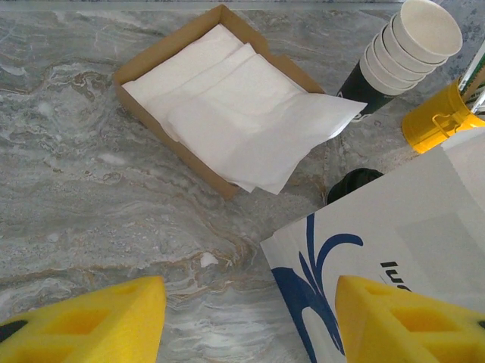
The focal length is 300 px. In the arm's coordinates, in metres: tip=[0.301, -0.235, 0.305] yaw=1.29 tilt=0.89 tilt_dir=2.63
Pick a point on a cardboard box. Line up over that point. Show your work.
Cardboard box: at (187, 34)
Spot straight below the gripper: (185, 305)
Offset right in the image ~ -0.032 m
Offset up in the image ~ 0.367 m
Image right, in the arm's axes = (cos(yaw), sin(yaw)) = (cos(1.29), sin(1.29)) = (0.277, 0.961)
Image up, in the arm's axes = (-sin(yaw), cos(yaw)) = (-0.961, 0.277)
Move = offset right * image right + offset up * image up = -0.032 * (0.277, 0.961) + 0.367 * (-0.961, 0.277) = (-0.362, 0.071) m
New position = tip + move = (0.301, -0.235) + (-0.362, 0.071) = (-0.061, -0.164) m
Distance to move = sqrt((-0.362)**2 + 0.071**2) = 0.369 m
Lined up before moving (within 0.02 m)? 0.369 >= 0.02, so no
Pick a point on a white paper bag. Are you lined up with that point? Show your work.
White paper bag: at (408, 231)
Spot straight below the gripper: (185, 305)
Offset right in the image ~ 0.096 m
Offset up in the image ~ 0.034 m
Image right, in the arm's axes = (cos(yaw), sin(yaw)) = (cos(1.29), sin(1.29)) = (0.277, 0.961)
Image up, in the arm's axes = (-sin(yaw), cos(yaw)) = (-0.961, 0.277)
Move = offset right * image right + offset up * image up = 0.096 * (0.277, 0.961) + 0.034 * (-0.961, 0.277) = (-0.006, 0.102) m
New position = tip + move = (0.301, -0.235) + (-0.006, 0.102) = (0.295, -0.133) m
Distance to move = sqrt((-0.006)**2 + 0.102**2) = 0.102 m
Lined up (within 0.02 m)? 0.102 >= 0.02, so no
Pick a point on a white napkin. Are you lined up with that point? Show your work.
White napkin: at (220, 43)
Spot straight below the gripper: (185, 305)
Offset right in the image ~ 0.019 m
Offset up in the image ~ 0.377 m
Image right, in the arm's axes = (cos(yaw), sin(yaw)) = (cos(1.29), sin(1.29)) = (0.277, 0.961)
Image up, in the arm's axes = (-sin(yaw), cos(yaw)) = (-0.961, 0.277)
Move = offset right * image right + offset up * image up = 0.019 * (0.277, 0.961) + 0.377 * (-0.961, 0.277) = (-0.357, 0.123) m
New position = tip + move = (0.301, -0.235) + (-0.357, 0.123) = (-0.056, -0.112) m
Distance to move = sqrt((-0.357)**2 + 0.123**2) = 0.378 m
Lined up (within 0.02 m)? 0.378 >= 0.02, so no
